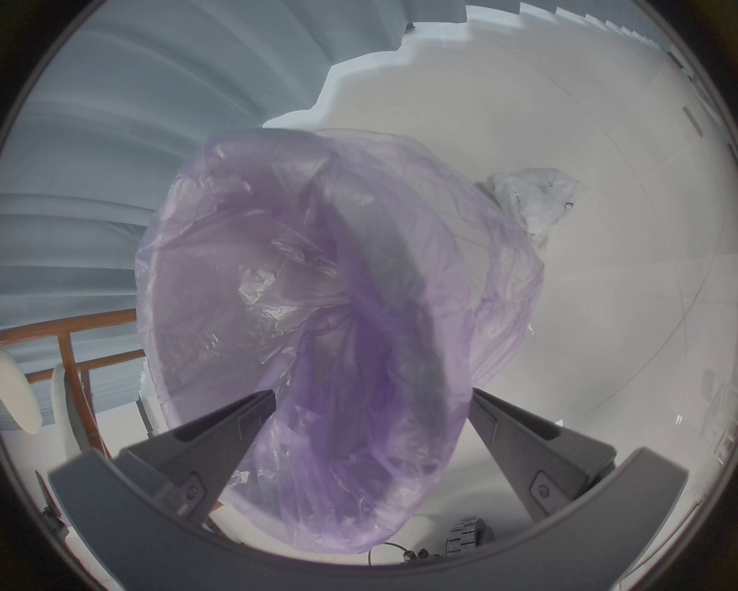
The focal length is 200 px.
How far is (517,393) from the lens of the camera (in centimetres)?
23.2

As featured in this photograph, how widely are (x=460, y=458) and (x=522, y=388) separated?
0.16 m

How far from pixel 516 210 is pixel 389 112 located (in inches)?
11.24

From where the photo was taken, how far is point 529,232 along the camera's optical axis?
6.82 inches

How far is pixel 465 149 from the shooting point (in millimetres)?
242

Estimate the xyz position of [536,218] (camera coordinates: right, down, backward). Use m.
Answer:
(0.185, -0.084, -0.167)

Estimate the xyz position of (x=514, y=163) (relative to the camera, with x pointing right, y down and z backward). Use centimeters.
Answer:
(21.8, -19.7, -21.8)

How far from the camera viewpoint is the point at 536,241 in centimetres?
18.0

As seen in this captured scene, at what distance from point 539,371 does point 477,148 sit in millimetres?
344

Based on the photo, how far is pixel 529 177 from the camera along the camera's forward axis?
185 mm

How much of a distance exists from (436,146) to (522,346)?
32.6cm

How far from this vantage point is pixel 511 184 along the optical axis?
180 millimetres

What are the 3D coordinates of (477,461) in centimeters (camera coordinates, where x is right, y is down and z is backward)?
(18.9, 28.3, -24.9)

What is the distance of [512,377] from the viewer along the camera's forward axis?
9.26 inches

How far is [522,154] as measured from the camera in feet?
0.69

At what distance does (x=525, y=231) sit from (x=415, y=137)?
0.750 ft

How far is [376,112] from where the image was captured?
11.20 inches
